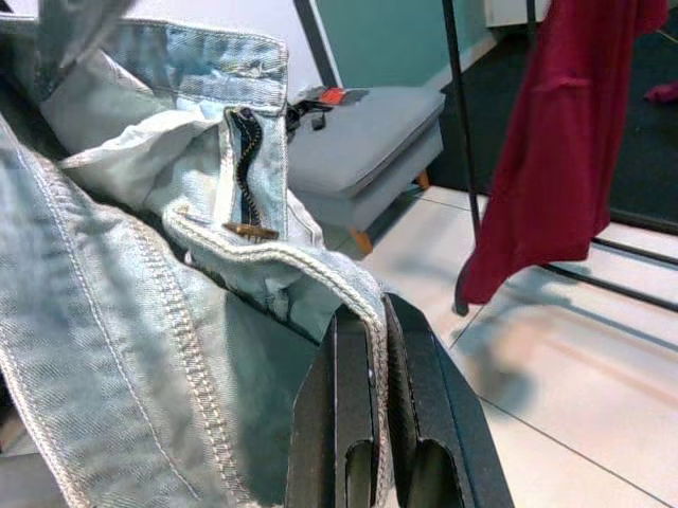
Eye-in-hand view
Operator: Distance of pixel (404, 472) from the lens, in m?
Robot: 0.070
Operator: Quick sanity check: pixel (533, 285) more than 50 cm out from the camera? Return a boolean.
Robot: True
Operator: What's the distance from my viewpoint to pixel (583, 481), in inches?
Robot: 29.1
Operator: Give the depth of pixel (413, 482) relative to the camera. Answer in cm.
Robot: 6.9
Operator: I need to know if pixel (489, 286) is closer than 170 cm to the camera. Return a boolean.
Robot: True
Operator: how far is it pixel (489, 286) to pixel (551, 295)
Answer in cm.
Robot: 32.7
